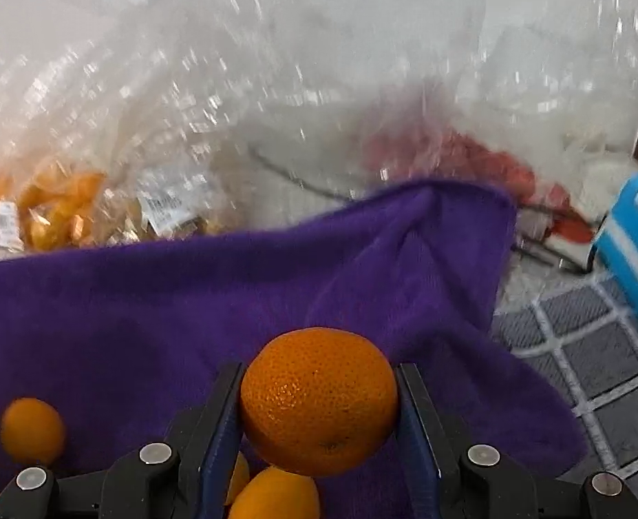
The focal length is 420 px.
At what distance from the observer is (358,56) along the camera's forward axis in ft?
0.61

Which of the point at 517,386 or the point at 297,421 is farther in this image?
the point at 517,386

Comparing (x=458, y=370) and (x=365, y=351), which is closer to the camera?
(x=365, y=351)

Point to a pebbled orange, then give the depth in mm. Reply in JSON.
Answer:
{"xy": [319, 404], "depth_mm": 92}

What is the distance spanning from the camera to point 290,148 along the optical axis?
0.755ft

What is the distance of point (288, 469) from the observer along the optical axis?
9.6 cm

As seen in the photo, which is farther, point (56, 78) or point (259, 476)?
point (56, 78)

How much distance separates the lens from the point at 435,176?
231mm

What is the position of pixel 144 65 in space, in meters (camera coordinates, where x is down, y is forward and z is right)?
(-0.130, 0.248, -0.117)

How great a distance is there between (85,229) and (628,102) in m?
0.41

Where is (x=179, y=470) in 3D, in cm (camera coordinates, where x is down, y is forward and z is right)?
(4.0, 7.1, -2.7)

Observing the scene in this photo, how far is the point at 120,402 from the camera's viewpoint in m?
0.19

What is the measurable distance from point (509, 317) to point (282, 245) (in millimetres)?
125

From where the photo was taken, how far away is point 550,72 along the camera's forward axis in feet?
0.85

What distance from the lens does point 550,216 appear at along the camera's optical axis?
0.25 m

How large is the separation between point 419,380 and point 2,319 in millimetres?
261

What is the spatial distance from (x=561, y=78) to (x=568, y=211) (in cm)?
10.1

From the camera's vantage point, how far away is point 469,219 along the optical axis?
0.22m
